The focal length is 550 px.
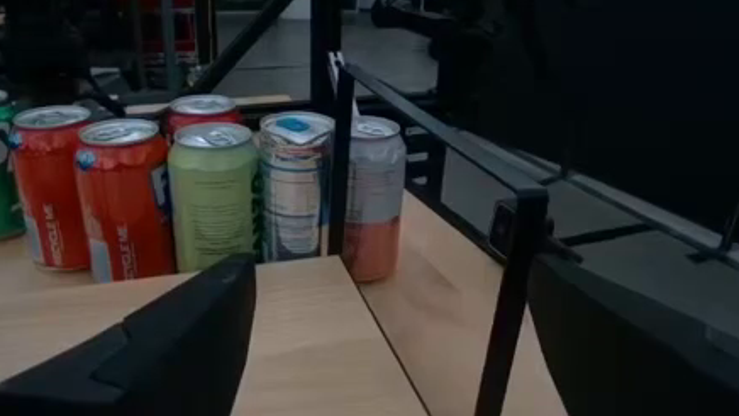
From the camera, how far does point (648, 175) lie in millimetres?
2453

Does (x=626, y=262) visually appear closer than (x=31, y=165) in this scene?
No

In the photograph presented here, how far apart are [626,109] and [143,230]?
2501 mm

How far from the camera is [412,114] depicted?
0.247 meters

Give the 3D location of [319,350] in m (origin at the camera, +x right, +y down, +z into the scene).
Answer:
(-0.028, 0.078, 0.305)

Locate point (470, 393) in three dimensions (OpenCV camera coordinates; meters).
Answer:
(0.062, 0.114, 0.345)

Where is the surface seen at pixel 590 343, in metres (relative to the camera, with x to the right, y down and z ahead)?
(0.034, 0.021, 0.087)

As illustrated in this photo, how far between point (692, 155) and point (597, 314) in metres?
2.538

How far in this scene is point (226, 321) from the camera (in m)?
0.086

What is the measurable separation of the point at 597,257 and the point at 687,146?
598 mm

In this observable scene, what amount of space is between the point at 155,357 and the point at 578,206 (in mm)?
2816

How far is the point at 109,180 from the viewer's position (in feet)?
1.203

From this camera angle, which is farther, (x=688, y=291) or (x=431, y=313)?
(x=688, y=291)

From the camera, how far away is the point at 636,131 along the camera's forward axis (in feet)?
8.034

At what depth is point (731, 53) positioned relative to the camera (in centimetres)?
205.5

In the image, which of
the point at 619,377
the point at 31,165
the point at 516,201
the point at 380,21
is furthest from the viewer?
the point at 380,21

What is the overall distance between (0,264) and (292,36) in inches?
148.90

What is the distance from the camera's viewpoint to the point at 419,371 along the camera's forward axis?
0.360m

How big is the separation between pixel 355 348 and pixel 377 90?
14.1cm

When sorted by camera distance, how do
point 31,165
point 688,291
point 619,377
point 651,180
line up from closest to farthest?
point 619,377 < point 31,165 < point 688,291 < point 651,180

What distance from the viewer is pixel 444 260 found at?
1.587 feet

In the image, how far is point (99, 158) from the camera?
0.363 metres

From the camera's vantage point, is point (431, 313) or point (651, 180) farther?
point (651, 180)
